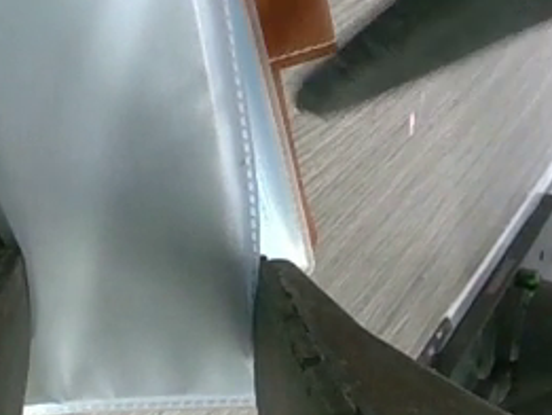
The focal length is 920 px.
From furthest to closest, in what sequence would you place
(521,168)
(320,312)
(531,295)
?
(521,168), (531,295), (320,312)

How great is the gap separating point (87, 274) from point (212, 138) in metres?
0.031

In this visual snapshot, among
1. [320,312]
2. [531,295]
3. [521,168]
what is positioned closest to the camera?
[320,312]

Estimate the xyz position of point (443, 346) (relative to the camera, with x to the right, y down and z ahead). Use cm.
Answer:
(6.8, 5.8, 40.1)

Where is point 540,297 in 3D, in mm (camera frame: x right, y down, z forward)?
(120, 41, 448)

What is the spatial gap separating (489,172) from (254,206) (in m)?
0.310

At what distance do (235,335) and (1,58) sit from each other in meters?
0.058

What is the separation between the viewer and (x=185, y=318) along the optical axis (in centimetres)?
14.7

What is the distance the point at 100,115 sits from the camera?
0.430 ft

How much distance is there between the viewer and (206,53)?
127mm

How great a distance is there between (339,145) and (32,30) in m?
0.174

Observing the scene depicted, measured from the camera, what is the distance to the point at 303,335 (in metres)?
0.106

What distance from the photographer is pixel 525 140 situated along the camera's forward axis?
481 mm

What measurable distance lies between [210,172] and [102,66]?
22 mm

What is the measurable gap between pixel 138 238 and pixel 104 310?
15mm

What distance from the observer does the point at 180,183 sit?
0.136 meters

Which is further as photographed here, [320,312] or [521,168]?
[521,168]

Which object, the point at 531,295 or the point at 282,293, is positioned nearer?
the point at 282,293

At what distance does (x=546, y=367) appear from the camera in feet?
1.411

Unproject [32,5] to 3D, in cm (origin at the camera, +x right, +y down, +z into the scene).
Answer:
(-3.4, -2.8, 12.3)

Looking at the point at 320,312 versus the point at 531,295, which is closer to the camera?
the point at 320,312

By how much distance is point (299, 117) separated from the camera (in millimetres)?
265

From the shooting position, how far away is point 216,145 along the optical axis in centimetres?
13.4
